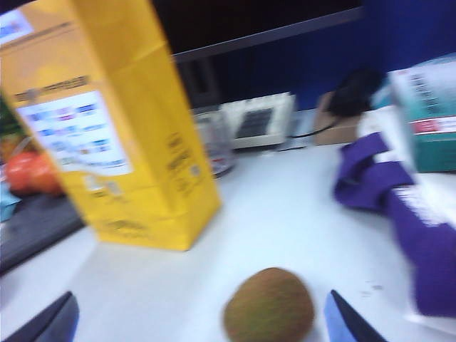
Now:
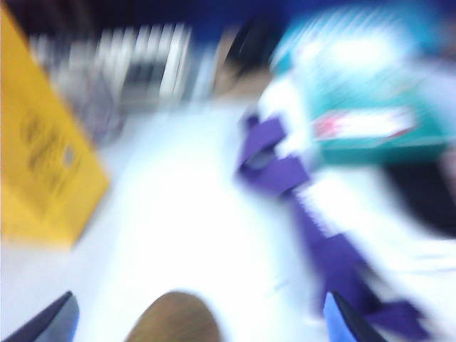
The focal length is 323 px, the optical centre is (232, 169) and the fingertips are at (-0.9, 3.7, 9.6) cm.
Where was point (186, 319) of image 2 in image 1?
[282, 283]
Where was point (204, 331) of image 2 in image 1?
[297, 296]
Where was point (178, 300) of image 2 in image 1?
[277, 272]
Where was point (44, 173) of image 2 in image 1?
[177, 176]
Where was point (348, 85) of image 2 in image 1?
[451, 92]
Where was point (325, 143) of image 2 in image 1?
[423, 137]
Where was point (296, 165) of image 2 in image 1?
[395, 167]
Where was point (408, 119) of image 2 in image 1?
out of view
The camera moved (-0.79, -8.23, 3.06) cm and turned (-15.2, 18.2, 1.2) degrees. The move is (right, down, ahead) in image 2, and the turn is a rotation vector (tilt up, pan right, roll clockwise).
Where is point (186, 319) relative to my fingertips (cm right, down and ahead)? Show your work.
In image 1: (282, 283)
Lens distortion: small
Corrected for the turn = (282, 283) rotated by (15.2, -18.2, -1.2) degrees = (179, 192)
Disparity in y = 192 - 319 = -127 px
Pixels from centre = 192 - 169 = 23 px
Depth = (focal length · move down - pixels from centre · move ahead) / disparity = (323 · (-8.23) - 23 · 3.06) / (-127) = (-2658.29 - 70.38) / (-127) = -2728.67 / (-127) = 21.5 cm
Right of the camera = (x - centre x) · depth / focal length = (186 - 232) · 21.5 / 323 = -3.1 cm
Down from the camera = (y - centre y) · depth / focal length = (319 - 169) · 21.5 / 323 = 10.0 cm
Offset = (right, down, depth) - fingertips = (-3.1, 10.0, 21.5) - (-0.9, 3.7, 9.6) = (-2.2, 6.3, 11.9) cm
Between the fingers? no
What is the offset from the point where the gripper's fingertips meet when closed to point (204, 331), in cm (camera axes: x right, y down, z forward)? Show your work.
In image 1: (297, 296)
Lens distortion: small
Corrected for the turn = (297, 296) rotated by (15.2, -18.2, -1.2) degrees = (194, 203)
Disparity in y = 203 - 331 = -128 px
Pixels from centre = 203 - 169 = 34 px
Depth = (focal length · move down - pixels from centre · move ahead) / disparity = (323 · (-8.23) - 34 · 3.06) / (-128) = (-2658.29 - 104.04) / (-128) = -2762.33 / (-128) = 21.6 cm
Right of the camera = (x - centre x) · depth / focal length = (204 - 232) · 21.6 / 323 = -1.9 cm
Down from the camera = (y - centre y) · depth / focal length = (331 - 169) · 21.6 / 323 = 10.8 cm
Offset = (right, down, depth) - fingertips = (-1.9, 10.8, 21.6) - (-0.9, 3.7, 9.6) = (-1.0, 7.1, 12.0) cm
Between the fingers? no
